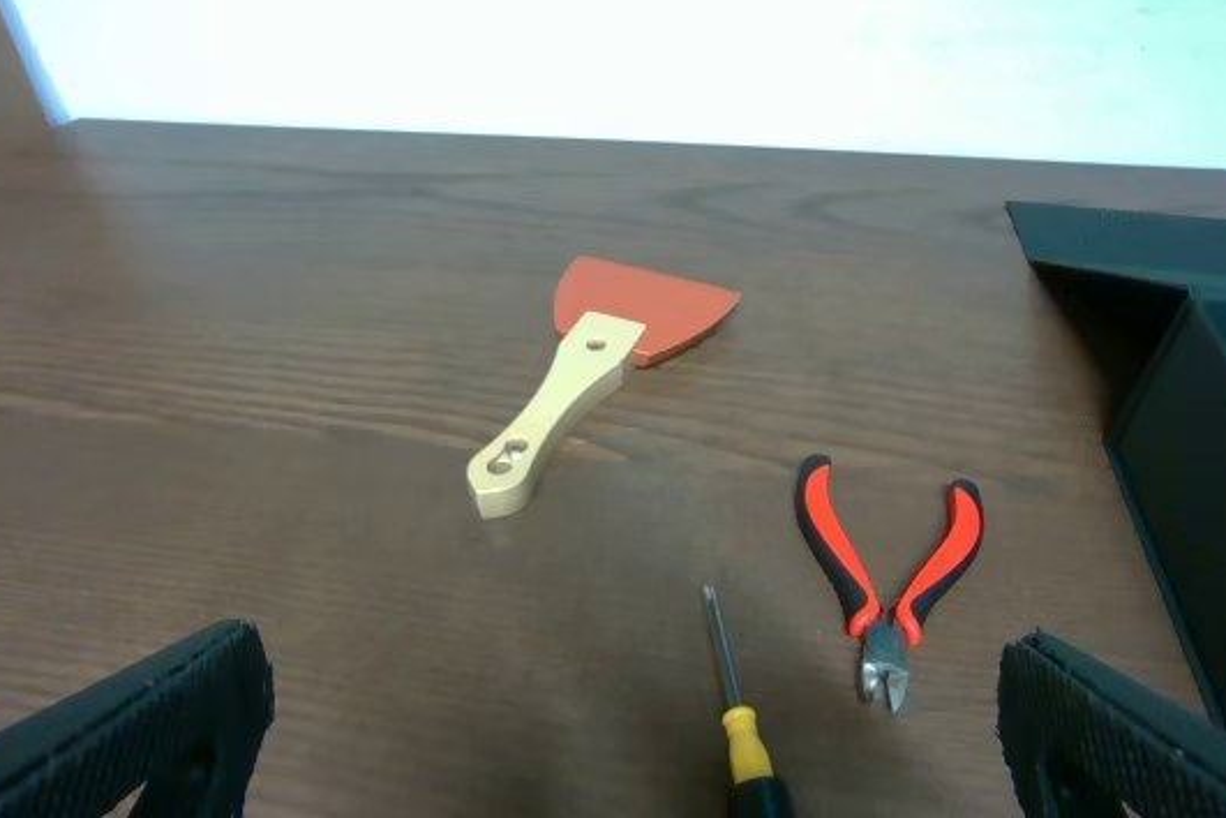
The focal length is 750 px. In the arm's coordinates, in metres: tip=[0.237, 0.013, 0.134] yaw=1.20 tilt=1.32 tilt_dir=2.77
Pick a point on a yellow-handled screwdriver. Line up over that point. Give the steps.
Yellow-handled screwdriver: at (737, 715)
Spot straight below the gripper: below the picture
Offset right in the picture ≈ 0.032 m
Offset up in the picture ≈ 0.063 m
Picture right, in the arm's axes = (cos(yaw), sin(yaw)) = (cos(1.20), sin(1.20)) = (0.362, 0.932)
Picture up, in the arm's axes = (-sin(yaw), cos(yaw)) = (-0.932, 0.362)
Move = offset right * picture right + offset up * picture up = 0.032 * (0.362, 0.932) + 0.063 * (-0.932, 0.362) = (-0.047, 0.053) m
Target = tip + move = (0.237, 0.013) + (-0.047, 0.053) = (0.190, 0.066) m
Length of the move = sqrt((-0.047)^2 + 0.053^2) = 0.071 m
Lined up to begin with (within 0.02 m)? 0.071 >= 0.02, so no
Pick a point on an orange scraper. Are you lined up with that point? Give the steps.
Orange scraper: at (585, 382)
Spot straight below the gripper: below the picture
Offset right in the picture ≈ -0.024 m
Offset up in the picture ≈ 0.218 m
Picture right, in the arm's axes = (cos(yaw), sin(yaw)) = (cos(1.20), sin(1.20)) = (0.362, 0.932)
Picture up, in the arm's axes = (-sin(yaw), cos(yaw)) = (-0.932, 0.362)
Move = offset right * picture right + offset up * picture up = -0.024 * (0.362, 0.932) + 0.218 * (-0.932, 0.362) = (-0.212, 0.057) m
Target = tip + move = (0.237, 0.013) + (-0.212, 0.057) = (0.025, 0.070) m
Length of the move = sqrt((-0.212)^2 + 0.057^2) = 0.220 m
Lined up (within 0.02 m)? 0.220 >= 0.02, so no
